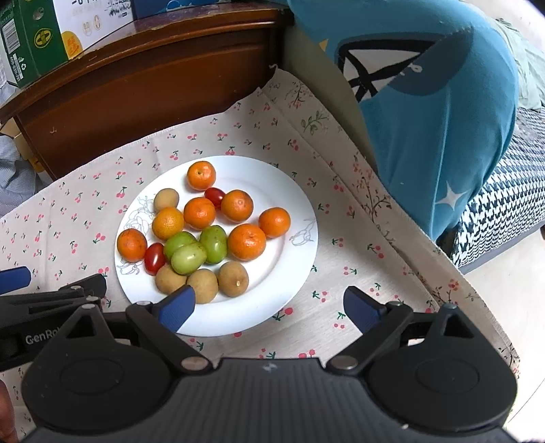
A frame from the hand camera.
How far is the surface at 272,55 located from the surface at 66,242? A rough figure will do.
389 millimeters
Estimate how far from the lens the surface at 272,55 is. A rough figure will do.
317 millimeters
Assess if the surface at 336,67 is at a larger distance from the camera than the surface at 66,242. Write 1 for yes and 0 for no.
0
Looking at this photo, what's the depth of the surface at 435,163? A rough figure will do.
135 millimeters
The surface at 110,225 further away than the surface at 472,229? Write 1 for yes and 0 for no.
1
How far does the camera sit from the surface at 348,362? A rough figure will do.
56 millimeters
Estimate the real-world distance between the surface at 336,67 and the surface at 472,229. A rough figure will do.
221 millimeters
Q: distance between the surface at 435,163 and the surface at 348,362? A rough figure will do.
140 millimeters
